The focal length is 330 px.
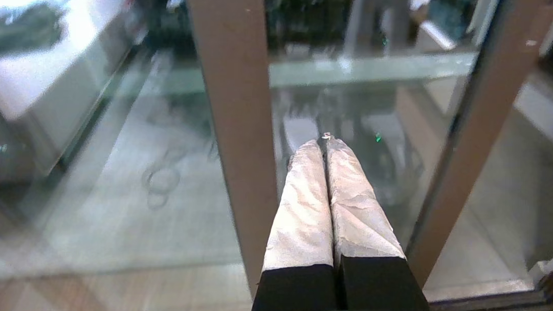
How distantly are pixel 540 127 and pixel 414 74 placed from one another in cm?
171.0

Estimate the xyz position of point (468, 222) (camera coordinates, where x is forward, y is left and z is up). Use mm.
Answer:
(1357, -814, -286)

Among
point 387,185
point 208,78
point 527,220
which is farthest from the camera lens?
point 527,220

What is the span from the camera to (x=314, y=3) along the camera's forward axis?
40.3 centimetres

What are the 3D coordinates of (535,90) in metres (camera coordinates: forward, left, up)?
(1.674, -1.353, 0.339)

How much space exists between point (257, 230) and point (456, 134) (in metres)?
0.40

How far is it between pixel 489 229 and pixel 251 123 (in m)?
1.33

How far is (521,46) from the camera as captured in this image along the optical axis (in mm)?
456

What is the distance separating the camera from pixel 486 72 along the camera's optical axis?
0.48 meters

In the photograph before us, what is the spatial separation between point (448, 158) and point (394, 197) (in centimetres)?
14.4

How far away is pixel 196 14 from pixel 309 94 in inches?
8.02

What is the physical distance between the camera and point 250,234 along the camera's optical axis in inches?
25.76

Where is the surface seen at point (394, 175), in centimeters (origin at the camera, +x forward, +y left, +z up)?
(65.4, -23.7, -4.1)

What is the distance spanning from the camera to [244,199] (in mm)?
574

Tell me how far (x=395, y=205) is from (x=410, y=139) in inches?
7.56

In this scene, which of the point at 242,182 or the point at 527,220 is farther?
the point at 527,220

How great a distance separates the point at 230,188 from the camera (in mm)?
549

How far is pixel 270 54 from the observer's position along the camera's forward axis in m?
0.43

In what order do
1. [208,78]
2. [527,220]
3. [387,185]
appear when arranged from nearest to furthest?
[208,78] < [387,185] < [527,220]

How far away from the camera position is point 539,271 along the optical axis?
3.860 ft

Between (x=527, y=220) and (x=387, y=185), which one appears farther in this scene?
(x=527, y=220)

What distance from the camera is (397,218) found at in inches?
29.30

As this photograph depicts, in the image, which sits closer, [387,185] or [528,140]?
[387,185]
